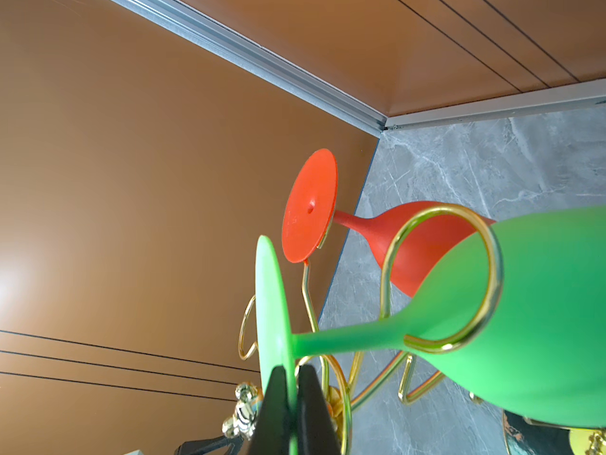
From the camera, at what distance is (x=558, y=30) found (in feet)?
1.103

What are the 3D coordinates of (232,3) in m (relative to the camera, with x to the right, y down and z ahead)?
(-0.120, -0.353, 0.507)

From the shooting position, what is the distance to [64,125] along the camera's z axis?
1.828 feet

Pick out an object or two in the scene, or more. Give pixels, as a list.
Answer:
- matte lime-green wine glass (590, 312)

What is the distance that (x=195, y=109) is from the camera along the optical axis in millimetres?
632

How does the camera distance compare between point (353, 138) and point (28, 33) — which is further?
point (353, 138)

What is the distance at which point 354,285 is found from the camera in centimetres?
67.2

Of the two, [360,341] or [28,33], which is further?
[28,33]

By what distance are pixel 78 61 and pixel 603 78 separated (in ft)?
2.588

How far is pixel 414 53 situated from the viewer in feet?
1.539

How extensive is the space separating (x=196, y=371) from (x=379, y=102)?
27.21 inches

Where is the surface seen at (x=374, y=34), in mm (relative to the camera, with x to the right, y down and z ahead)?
(104, -268, 456)

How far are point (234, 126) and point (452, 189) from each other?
0.438 metres

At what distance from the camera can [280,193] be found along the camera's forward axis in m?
0.731

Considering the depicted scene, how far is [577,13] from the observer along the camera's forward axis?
0.309 metres

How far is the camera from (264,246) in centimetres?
12.6

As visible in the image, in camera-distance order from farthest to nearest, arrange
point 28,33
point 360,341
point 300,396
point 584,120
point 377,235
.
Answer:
point 28,33 → point 584,120 → point 377,235 → point 360,341 → point 300,396

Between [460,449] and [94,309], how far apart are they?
64.6 cm
